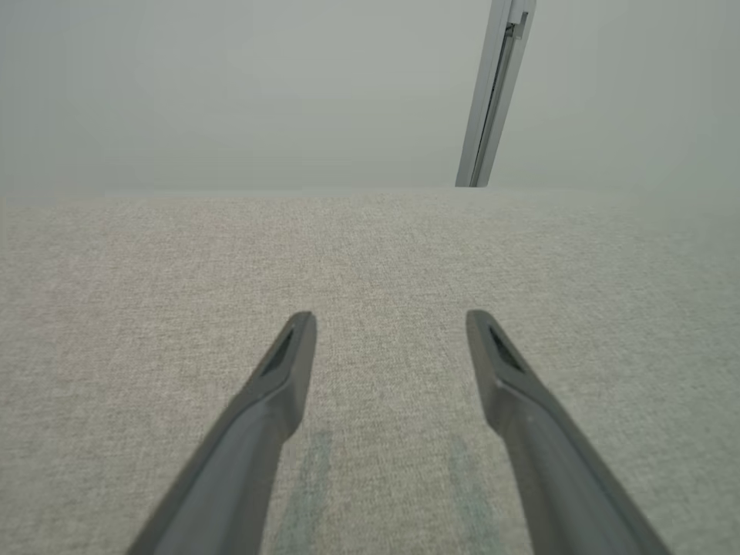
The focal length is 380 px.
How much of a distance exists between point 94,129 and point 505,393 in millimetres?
666

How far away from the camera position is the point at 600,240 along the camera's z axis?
264mm

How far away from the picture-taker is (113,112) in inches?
21.25

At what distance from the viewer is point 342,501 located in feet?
0.38

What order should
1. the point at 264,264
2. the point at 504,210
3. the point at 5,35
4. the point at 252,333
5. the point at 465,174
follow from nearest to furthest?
1. the point at 252,333
2. the point at 264,264
3. the point at 504,210
4. the point at 5,35
5. the point at 465,174

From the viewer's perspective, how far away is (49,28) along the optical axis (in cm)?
47.6

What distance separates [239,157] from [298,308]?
1.582ft

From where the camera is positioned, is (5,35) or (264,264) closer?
(264,264)

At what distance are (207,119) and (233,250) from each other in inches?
16.27

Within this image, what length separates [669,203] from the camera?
0.35 m

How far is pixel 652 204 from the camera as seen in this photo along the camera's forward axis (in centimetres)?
34.5

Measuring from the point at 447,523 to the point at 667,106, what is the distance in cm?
82.1

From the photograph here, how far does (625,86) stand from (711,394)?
0.65m

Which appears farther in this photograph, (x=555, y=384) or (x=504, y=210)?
(x=504, y=210)

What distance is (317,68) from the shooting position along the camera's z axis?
0.54m

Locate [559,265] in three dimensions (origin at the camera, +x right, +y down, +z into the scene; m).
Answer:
(0.119, -0.008, 0.230)

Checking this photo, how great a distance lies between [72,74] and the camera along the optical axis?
19.96 inches

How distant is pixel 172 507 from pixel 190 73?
59.6 centimetres

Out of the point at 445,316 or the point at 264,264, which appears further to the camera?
the point at 264,264

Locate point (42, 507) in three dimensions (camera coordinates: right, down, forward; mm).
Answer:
(-100, 70, 115)

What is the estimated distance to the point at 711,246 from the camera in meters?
0.27

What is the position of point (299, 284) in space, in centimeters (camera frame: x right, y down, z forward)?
(-3.7, 0.4, 20.6)

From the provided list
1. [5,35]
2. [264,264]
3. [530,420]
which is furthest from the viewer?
[5,35]
